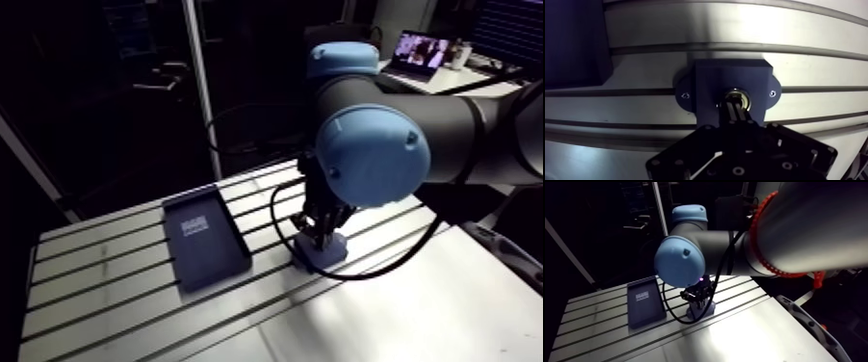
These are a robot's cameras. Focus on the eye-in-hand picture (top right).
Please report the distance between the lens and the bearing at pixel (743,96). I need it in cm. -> 17.5 cm
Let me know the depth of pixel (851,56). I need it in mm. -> 187 mm
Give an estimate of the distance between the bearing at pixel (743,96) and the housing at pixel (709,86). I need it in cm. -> 3.5 cm
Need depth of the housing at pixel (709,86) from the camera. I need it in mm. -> 174 mm
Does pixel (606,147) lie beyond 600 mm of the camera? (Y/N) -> N
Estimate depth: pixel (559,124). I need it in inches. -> 9.1 in
